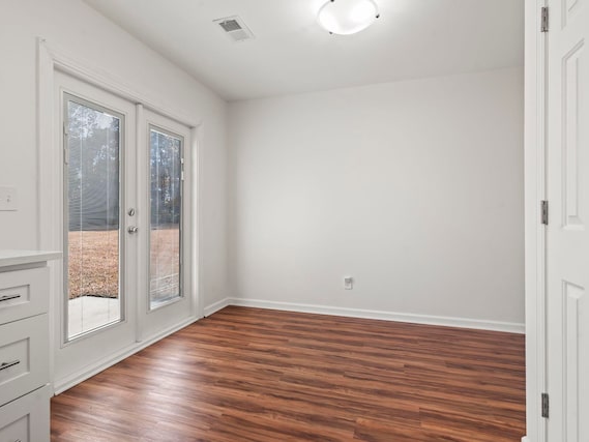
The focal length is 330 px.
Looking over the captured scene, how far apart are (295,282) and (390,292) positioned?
106 centimetres

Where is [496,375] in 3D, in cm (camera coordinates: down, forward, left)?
(103, 220, -135)

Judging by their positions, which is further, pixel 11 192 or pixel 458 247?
pixel 458 247

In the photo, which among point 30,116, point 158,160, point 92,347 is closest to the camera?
point 30,116

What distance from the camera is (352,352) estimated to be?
2.60 m

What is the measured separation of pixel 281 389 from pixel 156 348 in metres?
1.25

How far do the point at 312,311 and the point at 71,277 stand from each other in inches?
93.0

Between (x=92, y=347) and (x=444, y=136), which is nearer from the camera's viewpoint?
(x=92, y=347)

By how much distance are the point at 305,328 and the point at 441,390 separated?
1.42 m

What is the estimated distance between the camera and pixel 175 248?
3262 millimetres

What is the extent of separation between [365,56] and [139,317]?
2.96 meters

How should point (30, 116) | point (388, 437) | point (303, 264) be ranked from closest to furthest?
point (388, 437)
point (30, 116)
point (303, 264)

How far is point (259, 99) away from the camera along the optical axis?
12.9 ft

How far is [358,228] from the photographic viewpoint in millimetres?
3550

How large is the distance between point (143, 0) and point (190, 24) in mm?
352

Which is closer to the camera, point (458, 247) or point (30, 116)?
point (30, 116)

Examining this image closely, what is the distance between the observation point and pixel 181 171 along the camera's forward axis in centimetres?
334

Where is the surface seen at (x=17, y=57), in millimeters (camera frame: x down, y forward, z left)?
(-886, 1783, 1504)

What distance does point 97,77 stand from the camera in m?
2.26

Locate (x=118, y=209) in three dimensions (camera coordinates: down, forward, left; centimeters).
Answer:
(-9, 256, 137)

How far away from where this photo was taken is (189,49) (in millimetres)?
2783

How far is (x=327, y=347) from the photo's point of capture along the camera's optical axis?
2706 millimetres

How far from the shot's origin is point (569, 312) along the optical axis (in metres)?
1.11
